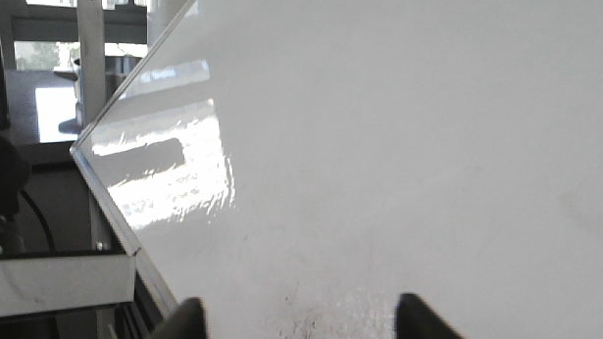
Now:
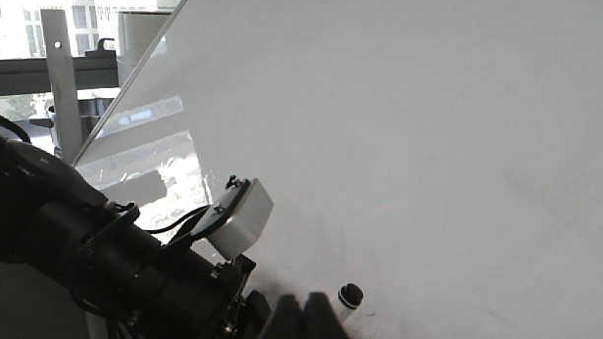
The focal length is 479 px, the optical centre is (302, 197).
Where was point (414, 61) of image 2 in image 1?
[469, 54]
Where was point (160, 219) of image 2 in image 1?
[176, 188]
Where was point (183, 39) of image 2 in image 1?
[218, 3]
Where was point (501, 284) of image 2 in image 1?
[545, 316]
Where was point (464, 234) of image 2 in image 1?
[507, 254]
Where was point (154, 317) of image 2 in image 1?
moved
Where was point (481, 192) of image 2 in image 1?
[532, 210]
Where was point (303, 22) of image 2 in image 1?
out of view
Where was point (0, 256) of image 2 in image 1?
moved
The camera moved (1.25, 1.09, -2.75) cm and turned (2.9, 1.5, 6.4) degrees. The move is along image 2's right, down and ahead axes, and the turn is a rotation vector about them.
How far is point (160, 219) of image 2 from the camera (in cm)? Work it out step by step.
In image 1: (176, 188)
Lens distortion: small
Without the rotation = (176, 188) rotated by (-2.9, -1.5, -6.4) degrees = (164, 227)
Disparity in y = 227 - 219 = 8 px, too small to triangulate
Depth ≈ 58.8 cm
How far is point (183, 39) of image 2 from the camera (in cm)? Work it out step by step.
In image 1: (218, 3)
Lens distortion: small
Without the rotation = (218, 3) rotated by (-2.9, -1.5, -6.4) degrees = (187, 41)
Disparity in x = 187 - 183 = 4 px, too small to triangulate
Depth ≈ 79.5 cm
